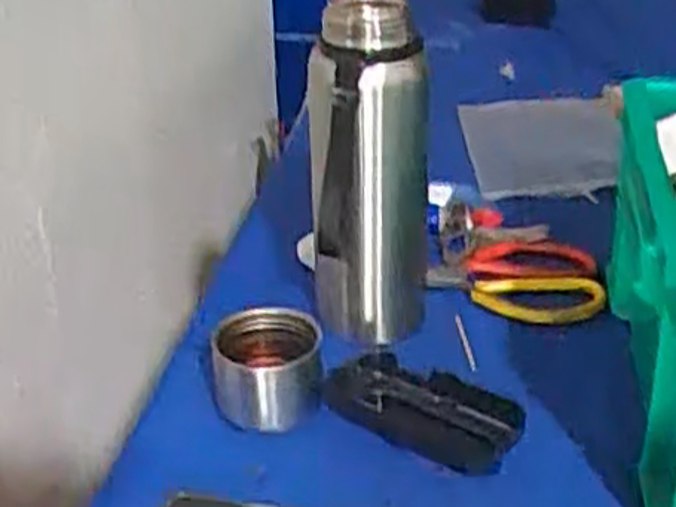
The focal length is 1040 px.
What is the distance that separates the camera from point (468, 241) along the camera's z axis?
80.4 centimetres

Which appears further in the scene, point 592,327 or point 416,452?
point 592,327

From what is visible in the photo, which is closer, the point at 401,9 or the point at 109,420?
the point at 401,9

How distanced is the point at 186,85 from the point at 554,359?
1.735ft

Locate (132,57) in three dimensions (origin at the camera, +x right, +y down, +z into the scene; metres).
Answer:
(-0.200, -0.191, 1.022)

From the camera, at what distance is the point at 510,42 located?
123.2 cm

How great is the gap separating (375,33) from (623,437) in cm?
33.8

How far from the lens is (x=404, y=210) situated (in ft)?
4.195

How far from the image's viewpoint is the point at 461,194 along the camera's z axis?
0.832 m

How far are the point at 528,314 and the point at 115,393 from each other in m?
0.637

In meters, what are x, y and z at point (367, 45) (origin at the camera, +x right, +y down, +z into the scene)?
(0.017, -0.120, 0.602)

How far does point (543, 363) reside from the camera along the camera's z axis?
0.720m

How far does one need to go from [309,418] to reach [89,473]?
25.76 inches

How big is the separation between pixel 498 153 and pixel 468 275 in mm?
291

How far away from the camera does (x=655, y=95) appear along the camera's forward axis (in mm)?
646

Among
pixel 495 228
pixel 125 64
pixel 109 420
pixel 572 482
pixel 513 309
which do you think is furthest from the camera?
pixel 109 420

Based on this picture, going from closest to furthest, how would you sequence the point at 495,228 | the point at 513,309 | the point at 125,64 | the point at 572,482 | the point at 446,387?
the point at 572,482 < the point at 446,387 < the point at 513,309 < the point at 495,228 < the point at 125,64

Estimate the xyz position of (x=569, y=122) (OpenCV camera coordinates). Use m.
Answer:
(0.215, -0.121, 0.970)

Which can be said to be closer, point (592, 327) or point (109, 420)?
point (592, 327)

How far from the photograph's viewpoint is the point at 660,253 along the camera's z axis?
532 millimetres

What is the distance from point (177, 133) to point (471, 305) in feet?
1.767

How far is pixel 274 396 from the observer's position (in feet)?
1.881

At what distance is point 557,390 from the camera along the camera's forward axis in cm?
72.6
